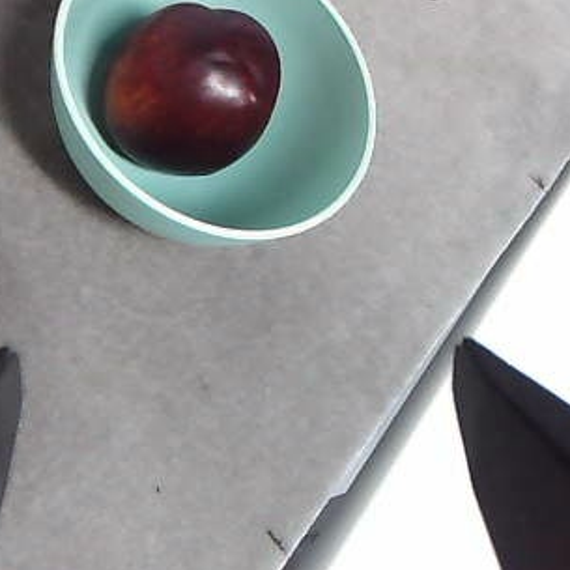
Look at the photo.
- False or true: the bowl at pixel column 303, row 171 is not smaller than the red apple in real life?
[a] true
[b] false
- a
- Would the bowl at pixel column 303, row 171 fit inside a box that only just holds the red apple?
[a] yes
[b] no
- b
